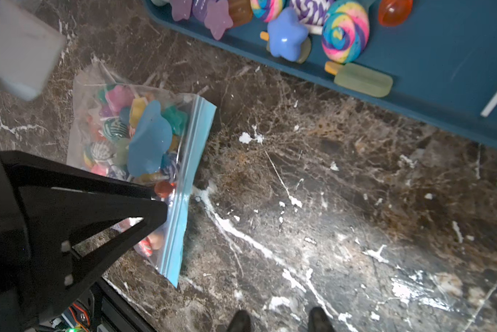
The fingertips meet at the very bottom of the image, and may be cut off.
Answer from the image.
How should I move, left or right, to get my gripper in line with the ziploc bag at (x=140, y=128)? -> Left
Relative to the gripper's current aim, how far over and up or down is the blue tray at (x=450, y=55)? -> 7.7 centimeters right and 8.6 centimeters up
in the cam frame, jaws up or down toward the ziploc bag at (x=140, y=128) -> Up
